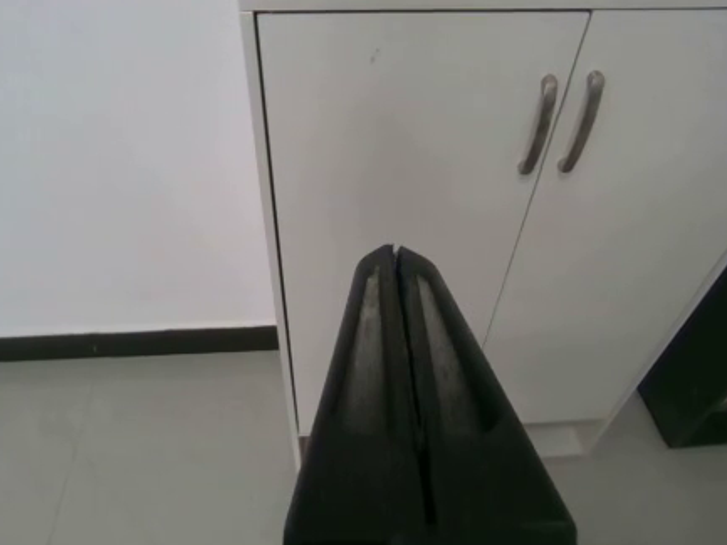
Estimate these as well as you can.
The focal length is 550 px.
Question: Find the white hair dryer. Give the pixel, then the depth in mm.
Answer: I can't spot any white hair dryer.

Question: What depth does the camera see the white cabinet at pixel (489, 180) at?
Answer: roughly 485 millimeters

